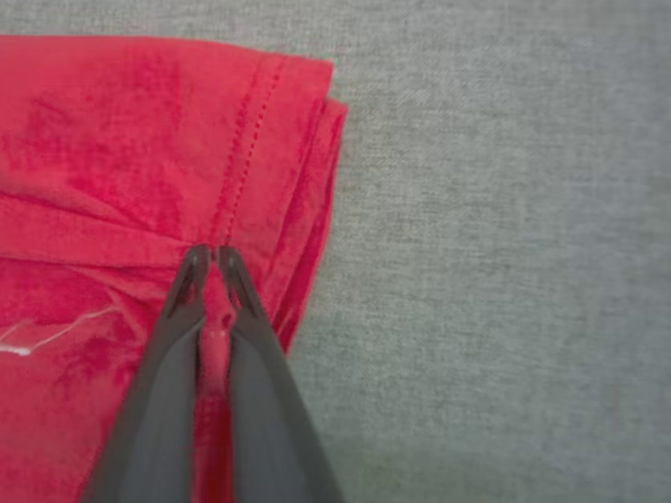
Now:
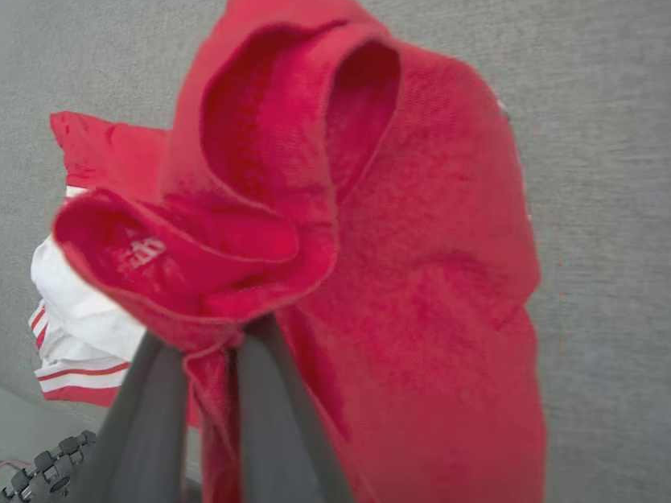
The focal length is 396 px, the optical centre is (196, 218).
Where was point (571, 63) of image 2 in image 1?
out of view
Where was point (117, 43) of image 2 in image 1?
out of view
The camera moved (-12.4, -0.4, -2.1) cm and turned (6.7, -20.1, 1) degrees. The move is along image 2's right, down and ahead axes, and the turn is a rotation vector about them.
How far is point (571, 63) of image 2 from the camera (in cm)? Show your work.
Match in image 1: out of view, so can't triangulate
Estimated depth ≈ 15.5 cm
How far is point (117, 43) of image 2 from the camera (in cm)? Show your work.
Match in image 1: out of view, so can't triangulate
Estimated depth ≈ 32.2 cm
